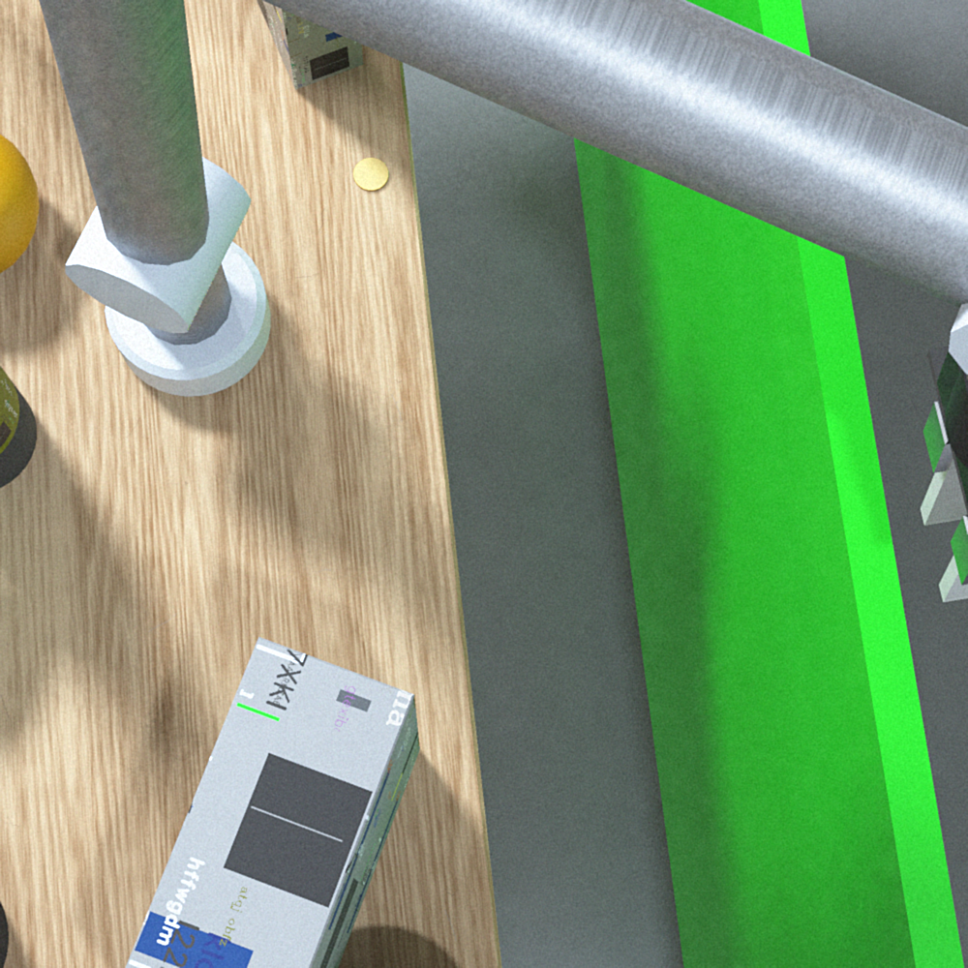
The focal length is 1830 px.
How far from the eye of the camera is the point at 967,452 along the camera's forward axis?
613mm

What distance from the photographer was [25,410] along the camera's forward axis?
888 mm

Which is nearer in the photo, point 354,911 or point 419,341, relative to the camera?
point 354,911

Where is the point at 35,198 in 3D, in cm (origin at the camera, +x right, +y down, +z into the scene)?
(-22.0, -14.0, 89.7)

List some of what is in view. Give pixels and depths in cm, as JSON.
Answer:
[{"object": "coin", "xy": [371, 174], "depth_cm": 94.7}]

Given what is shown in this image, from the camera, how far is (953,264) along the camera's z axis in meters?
0.50

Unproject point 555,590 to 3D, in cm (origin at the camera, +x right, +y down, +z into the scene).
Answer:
(6.1, 9.1, 155.9)

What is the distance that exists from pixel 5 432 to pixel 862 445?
0.39 meters

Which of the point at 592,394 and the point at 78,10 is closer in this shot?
the point at 78,10

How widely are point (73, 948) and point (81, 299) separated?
1.047 feet

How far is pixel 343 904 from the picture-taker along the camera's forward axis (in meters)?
0.72

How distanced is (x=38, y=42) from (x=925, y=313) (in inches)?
36.15

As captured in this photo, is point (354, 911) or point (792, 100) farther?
point (354, 911)

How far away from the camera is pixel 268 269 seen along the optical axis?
3.067 feet

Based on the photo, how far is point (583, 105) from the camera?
0.49 meters

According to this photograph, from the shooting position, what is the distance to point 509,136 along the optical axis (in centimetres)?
166.1

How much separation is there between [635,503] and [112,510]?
0.67 m

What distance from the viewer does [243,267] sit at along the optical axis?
898 mm
